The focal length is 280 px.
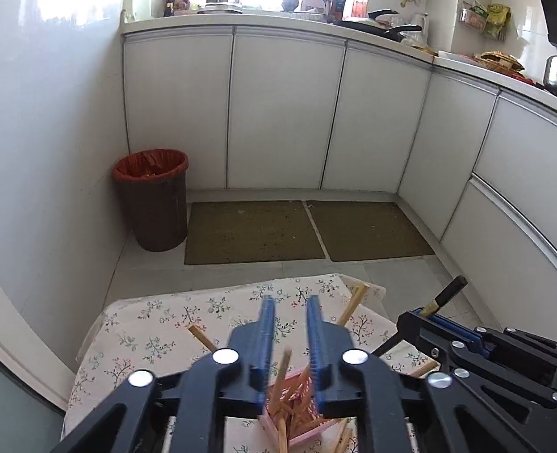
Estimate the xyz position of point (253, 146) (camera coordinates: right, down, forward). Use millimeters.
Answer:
(-101, -311, 1044)

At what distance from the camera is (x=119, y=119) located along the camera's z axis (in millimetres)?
824

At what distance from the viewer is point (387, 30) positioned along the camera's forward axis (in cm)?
87.8

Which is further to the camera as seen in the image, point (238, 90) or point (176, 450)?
point (238, 90)

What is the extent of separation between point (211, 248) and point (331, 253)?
441 millimetres

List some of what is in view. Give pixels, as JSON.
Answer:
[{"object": "falling chopstick", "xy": [281, 377]}]

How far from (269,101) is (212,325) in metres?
0.812

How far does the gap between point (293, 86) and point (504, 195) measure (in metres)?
0.814

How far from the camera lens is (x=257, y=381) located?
0.071 metres

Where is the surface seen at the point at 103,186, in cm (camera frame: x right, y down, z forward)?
(-56.2, -13.1, 75.1)

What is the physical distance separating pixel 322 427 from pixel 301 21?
105.7 centimetres

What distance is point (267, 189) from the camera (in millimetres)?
1200

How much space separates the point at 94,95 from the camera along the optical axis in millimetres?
609

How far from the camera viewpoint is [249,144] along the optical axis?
3.402 ft

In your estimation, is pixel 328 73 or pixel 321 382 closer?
pixel 321 382

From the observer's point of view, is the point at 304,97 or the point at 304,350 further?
the point at 304,97

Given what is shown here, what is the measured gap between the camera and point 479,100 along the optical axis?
27.25 inches

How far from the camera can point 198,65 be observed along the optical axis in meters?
0.815
